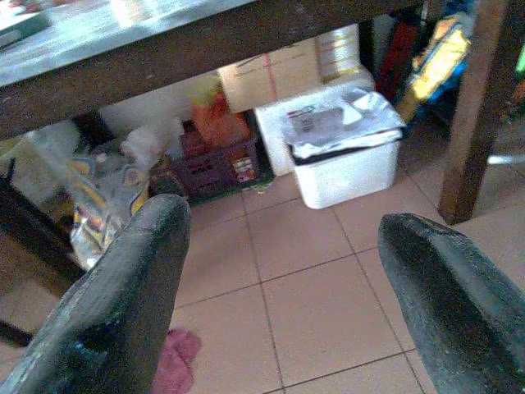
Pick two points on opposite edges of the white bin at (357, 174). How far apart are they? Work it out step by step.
Actual size ≈ 30.4 cm
Opposite edges: (299, 189), (396, 165)
Apparent size = √((396 − 299)² + (189 − 165)²) = 100 px
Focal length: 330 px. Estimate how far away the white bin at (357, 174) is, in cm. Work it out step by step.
Distance from the camera = focal length × actual size / apparent size = 330 × 30.4 / 100 = 100.3 cm
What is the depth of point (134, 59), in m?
0.468
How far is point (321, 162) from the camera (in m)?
0.948
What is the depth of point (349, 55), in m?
1.066
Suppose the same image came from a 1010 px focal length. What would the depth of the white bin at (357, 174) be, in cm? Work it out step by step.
Distance from the camera = focal length × actual size / apparent size = 1010 × 30.4 / 100 = 307.0 cm
